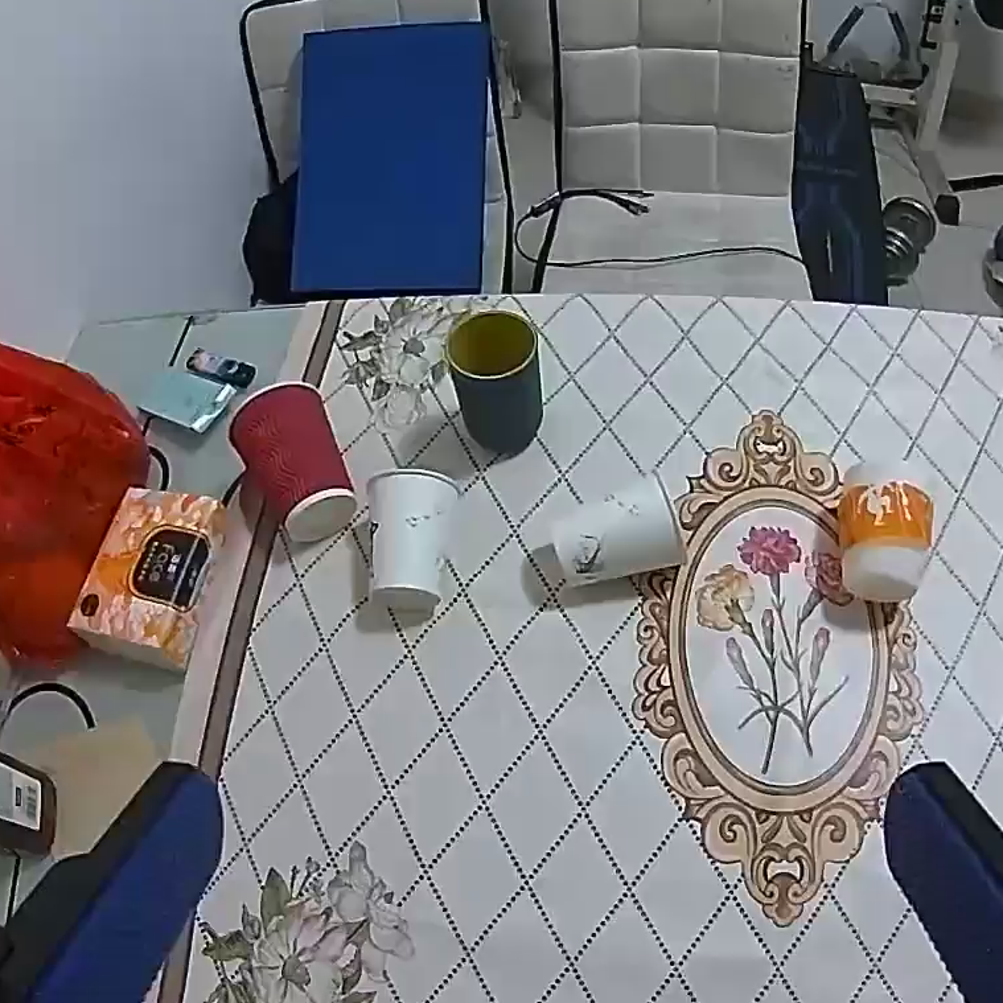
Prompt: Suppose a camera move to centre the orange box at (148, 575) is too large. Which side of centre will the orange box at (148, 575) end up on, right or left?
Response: Right.

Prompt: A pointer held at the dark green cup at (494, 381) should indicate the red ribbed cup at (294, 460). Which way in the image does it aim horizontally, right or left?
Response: Left.

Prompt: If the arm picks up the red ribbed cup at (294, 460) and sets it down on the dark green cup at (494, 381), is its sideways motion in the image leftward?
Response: No.

